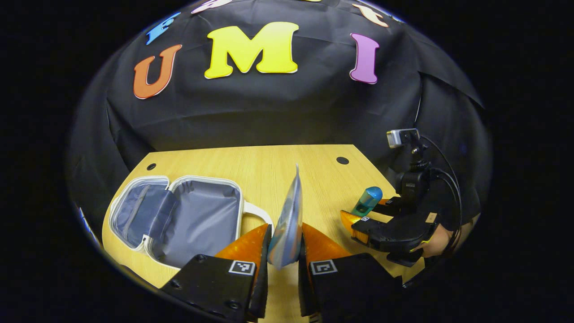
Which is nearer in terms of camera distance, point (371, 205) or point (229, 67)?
point (371, 205)

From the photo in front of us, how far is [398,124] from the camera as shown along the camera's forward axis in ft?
1.547

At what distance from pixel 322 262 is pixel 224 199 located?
0.340 metres

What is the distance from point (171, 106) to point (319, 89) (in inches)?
23.84

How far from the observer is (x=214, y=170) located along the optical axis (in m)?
0.461

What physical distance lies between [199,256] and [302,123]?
568 millimetres

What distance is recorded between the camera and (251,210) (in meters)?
0.306

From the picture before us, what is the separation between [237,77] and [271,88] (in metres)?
0.133

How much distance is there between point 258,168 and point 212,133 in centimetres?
26.9

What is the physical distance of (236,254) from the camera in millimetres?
74

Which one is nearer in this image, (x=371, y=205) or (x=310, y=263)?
(x=310, y=263)

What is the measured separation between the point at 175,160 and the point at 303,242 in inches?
24.90

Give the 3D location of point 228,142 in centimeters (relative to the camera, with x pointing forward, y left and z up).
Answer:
(56.8, 24.9, 10.0)

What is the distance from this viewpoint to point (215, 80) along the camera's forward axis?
38.4 centimetres

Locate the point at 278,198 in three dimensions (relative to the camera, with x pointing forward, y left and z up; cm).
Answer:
(38.8, 2.3, -11.0)

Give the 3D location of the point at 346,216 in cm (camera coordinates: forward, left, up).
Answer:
(24.0, -11.6, -11.7)

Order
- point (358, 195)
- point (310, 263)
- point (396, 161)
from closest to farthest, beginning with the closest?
point (310, 263)
point (358, 195)
point (396, 161)

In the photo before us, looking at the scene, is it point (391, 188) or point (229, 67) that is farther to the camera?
point (391, 188)

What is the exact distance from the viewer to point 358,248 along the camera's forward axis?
0.254 meters

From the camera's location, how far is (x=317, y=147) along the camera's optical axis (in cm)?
62.7

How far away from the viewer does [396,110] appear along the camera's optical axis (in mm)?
452

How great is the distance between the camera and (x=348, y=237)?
284mm

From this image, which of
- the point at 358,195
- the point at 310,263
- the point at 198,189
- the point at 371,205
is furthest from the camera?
the point at 358,195
